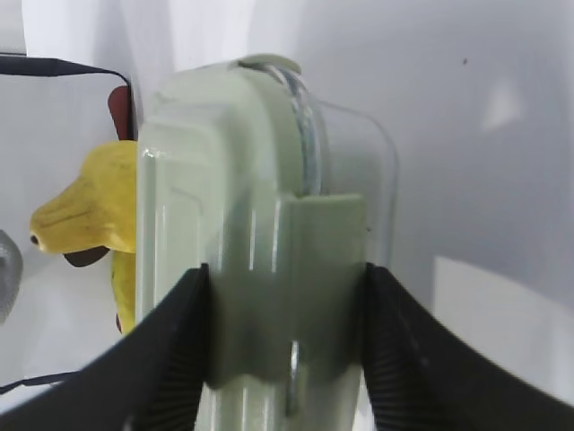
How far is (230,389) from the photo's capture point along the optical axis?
0.10 m

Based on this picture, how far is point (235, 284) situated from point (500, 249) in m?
0.08

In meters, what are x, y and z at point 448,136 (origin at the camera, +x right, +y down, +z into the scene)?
(0.048, -0.019, 0.134)

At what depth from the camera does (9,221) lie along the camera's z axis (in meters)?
0.30

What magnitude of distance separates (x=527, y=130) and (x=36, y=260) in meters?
0.32

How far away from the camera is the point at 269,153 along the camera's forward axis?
98 mm

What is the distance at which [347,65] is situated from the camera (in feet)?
0.54

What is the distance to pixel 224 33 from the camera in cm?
23.2

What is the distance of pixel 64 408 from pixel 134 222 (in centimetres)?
20.2

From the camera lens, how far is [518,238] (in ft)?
0.40

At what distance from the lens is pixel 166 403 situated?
71mm

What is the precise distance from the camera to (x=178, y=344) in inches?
3.17

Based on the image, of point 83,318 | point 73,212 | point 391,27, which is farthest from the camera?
point 83,318

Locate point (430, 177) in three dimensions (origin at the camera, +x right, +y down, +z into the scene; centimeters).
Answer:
(4.5, -0.7, 14.1)

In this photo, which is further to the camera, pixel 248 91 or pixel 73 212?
pixel 73 212

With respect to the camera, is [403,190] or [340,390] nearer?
[340,390]

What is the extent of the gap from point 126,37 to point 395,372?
0.35 m

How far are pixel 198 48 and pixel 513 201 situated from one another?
0.20 meters

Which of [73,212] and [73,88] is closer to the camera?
[73,212]

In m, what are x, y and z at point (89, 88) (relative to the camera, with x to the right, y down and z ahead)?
(-0.155, -0.086, 0.345)

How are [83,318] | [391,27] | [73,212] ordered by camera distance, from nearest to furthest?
[391,27] → [73,212] → [83,318]

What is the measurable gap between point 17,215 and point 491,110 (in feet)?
1.01

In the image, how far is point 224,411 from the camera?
0.11 m
